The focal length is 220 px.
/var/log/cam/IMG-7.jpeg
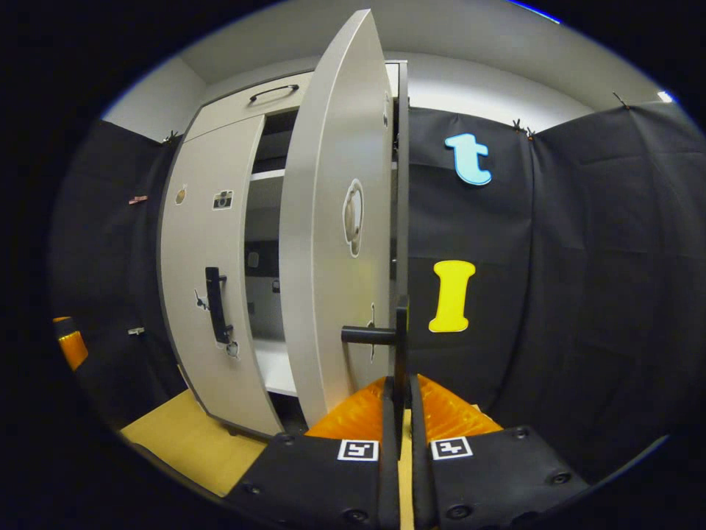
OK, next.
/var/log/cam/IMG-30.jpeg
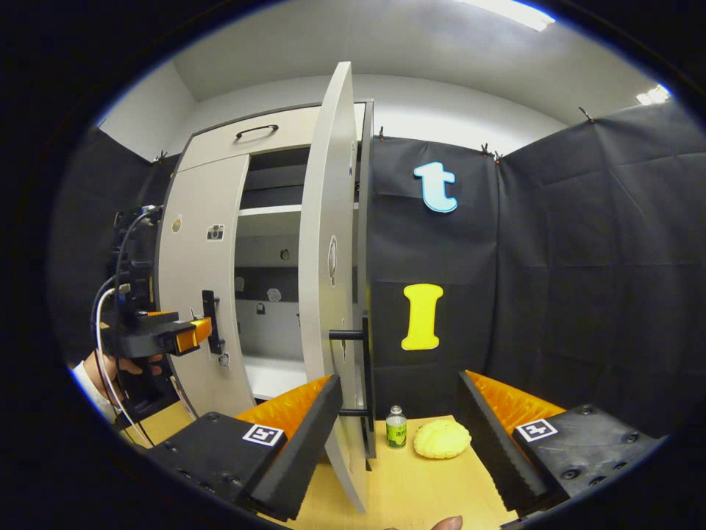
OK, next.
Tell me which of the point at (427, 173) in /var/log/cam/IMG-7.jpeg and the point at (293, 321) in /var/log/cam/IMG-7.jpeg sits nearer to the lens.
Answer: The point at (293, 321) in /var/log/cam/IMG-7.jpeg is closer to the camera.
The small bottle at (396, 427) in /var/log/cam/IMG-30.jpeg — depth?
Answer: It's roughly 46.4 centimeters from the lens.
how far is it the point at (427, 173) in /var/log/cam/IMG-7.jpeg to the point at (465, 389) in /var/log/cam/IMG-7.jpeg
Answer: 94.7 centimeters
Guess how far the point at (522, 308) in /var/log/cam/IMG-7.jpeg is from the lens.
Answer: Around 61.9 centimeters.
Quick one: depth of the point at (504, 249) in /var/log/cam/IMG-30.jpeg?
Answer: Estimated at 70.4 centimeters.
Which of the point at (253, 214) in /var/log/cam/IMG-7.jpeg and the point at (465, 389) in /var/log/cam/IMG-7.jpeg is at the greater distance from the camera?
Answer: The point at (465, 389) in /var/log/cam/IMG-7.jpeg, I'd say.
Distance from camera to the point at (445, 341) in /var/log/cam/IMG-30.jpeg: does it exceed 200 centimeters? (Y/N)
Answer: N
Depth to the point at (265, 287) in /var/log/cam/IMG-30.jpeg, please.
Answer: Approximately 66.7 centimeters.
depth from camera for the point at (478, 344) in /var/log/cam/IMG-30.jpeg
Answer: 72.2 centimeters from the camera.
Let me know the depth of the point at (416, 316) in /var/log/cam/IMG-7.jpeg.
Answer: About 69.2 centimeters.
